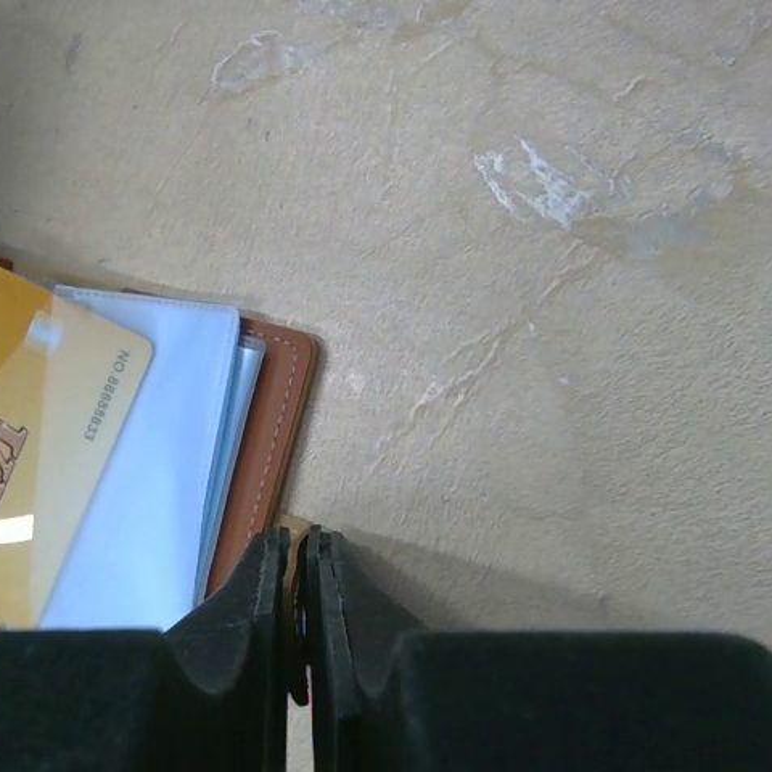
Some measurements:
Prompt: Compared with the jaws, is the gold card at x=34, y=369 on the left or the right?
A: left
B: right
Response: A

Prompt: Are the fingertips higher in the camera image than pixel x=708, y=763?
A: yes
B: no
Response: A

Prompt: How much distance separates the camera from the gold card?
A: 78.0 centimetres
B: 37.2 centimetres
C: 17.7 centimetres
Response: C

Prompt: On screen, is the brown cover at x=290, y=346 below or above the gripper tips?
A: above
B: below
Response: A

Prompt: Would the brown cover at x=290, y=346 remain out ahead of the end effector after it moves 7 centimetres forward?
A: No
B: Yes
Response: A

